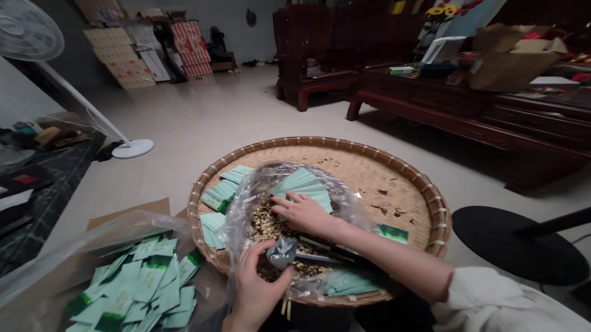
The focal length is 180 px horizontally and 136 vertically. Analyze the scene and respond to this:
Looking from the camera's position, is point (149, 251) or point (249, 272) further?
point (149, 251)

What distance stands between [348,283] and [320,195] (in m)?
0.217

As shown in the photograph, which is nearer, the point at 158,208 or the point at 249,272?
the point at 249,272

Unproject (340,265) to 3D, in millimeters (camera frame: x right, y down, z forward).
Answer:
(85, 259, 367)

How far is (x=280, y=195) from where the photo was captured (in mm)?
433

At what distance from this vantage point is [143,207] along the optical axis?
1.914 ft

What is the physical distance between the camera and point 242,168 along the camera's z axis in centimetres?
69.0

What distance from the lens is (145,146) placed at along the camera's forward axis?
1.477 m

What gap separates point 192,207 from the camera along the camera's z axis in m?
0.467

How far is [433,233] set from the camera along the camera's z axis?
45.1 cm

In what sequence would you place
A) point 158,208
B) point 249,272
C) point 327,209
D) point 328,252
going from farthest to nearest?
1. point 158,208
2. point 327,209
3. point 328,252
4. point 249,272

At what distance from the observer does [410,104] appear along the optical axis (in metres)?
1.351

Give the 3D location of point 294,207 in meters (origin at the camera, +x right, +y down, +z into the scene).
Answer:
(-0.004, 0.115, 0.379)

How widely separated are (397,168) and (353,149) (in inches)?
6.70

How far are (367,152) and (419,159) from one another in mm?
1404

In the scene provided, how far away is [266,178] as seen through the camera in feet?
1.485

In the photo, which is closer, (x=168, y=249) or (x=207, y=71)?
(x=168, y=249)

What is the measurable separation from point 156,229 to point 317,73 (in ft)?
6.961

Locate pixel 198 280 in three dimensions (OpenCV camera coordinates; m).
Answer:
(-0.233, 0.369, 0.398)

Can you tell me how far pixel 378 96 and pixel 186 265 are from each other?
177.2cm

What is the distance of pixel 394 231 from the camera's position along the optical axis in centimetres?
48.3

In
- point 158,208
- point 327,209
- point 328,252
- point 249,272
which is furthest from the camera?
point 158,208

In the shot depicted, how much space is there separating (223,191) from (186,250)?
0.240 metres
